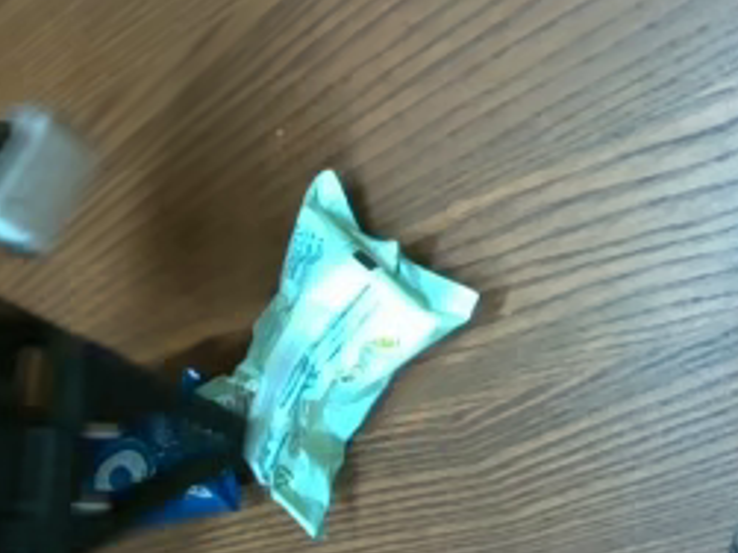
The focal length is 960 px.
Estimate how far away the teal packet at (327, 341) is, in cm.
36.4
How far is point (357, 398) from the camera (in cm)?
36.1
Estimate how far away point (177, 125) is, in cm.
44.1
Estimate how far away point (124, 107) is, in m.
0.46
